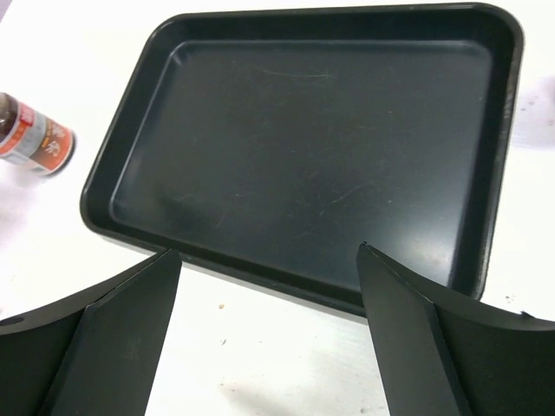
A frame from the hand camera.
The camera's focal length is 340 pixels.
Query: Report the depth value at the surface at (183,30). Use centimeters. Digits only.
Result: 36.1
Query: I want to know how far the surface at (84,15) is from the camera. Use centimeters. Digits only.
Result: 45.8
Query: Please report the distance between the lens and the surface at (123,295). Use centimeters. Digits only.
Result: 9.7
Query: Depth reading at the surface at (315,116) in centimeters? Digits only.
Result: 29.2
